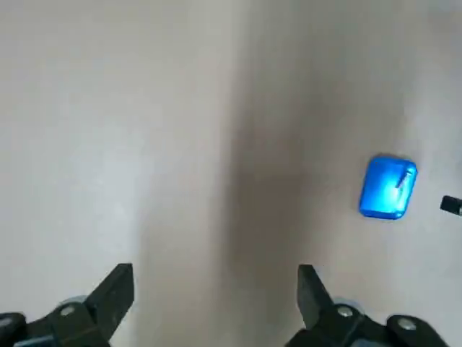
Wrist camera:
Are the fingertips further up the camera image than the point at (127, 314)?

yes

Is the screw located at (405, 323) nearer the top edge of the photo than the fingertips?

no

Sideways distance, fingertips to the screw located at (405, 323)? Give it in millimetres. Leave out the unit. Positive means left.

-65

